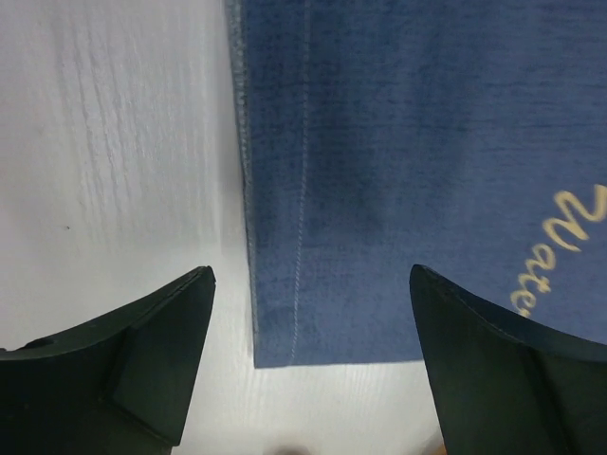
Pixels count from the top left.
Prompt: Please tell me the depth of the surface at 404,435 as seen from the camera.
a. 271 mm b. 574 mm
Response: a. 271 mm

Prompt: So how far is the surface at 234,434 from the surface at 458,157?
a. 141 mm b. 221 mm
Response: b. 221 mm

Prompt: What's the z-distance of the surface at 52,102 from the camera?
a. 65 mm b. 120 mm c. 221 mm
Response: b. 120 mm

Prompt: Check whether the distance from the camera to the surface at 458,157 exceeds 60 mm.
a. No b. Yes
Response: b. Yes

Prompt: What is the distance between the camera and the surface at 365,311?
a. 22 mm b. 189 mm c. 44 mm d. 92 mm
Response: b. 189 mm

